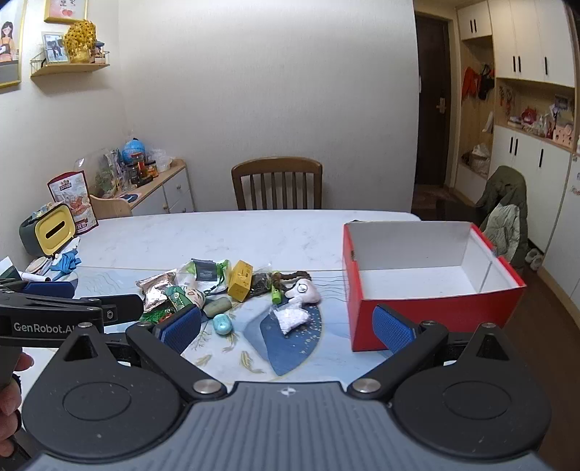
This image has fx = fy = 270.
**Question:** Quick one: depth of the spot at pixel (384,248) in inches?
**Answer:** 20.2 inches

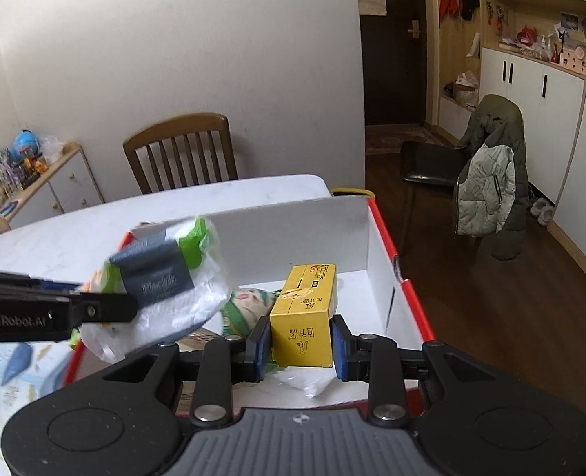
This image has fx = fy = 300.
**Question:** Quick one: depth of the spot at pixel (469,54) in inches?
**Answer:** 69.9 inches

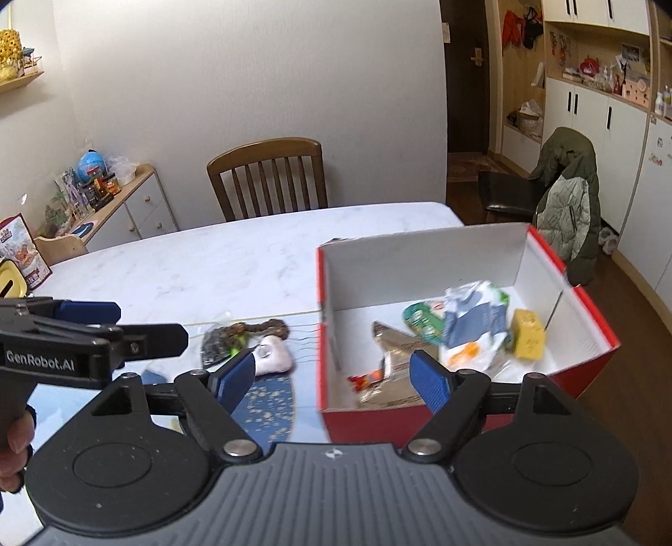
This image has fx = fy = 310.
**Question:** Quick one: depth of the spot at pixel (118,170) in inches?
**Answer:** 40.5 inches

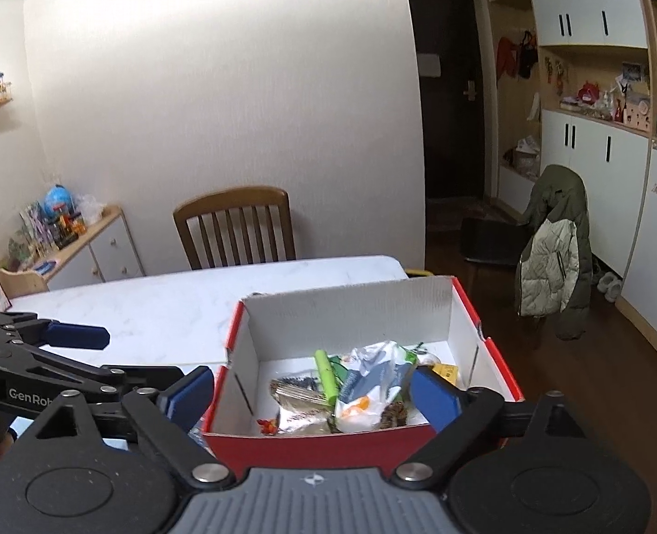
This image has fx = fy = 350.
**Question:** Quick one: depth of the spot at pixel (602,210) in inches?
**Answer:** 60.3 inches

